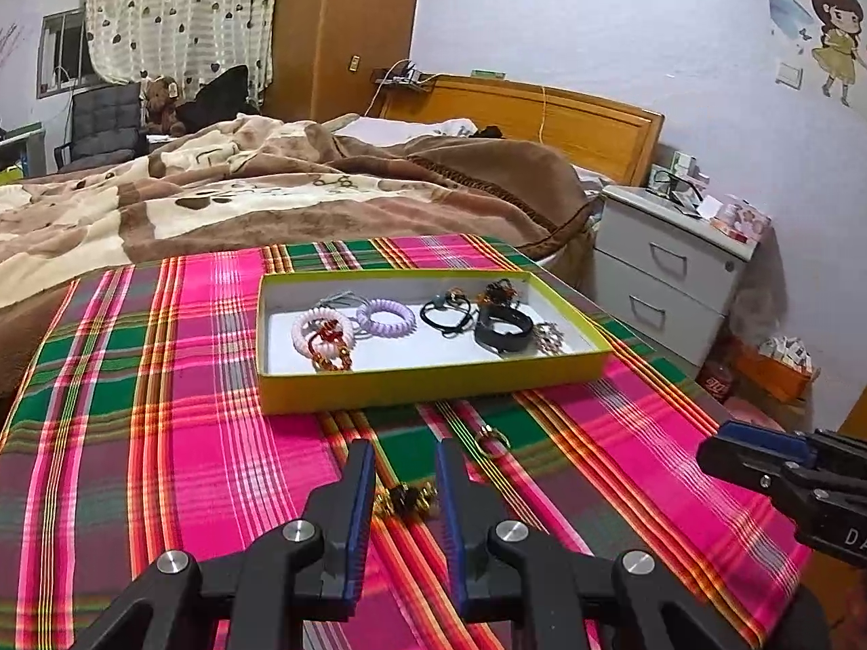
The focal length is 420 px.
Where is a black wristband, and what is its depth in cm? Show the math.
Pixel: (525, 322)
Edge pixels: (476, 323), (531, 335)
Span in the image = √((531 - 476)² + (335 - 323)²) = 56 px
Real span ≈ 5.0 cm
Distance = focal length · real span / span in the image = 420 · 5.0 / 56 = 37.5 cm
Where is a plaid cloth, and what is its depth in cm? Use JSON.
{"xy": [137, 444], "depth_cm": 21.9}
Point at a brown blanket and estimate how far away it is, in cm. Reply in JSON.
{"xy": [250, 181], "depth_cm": 100.0}
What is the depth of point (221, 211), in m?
0.743
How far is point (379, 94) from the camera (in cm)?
194.7
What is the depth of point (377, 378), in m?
0.266
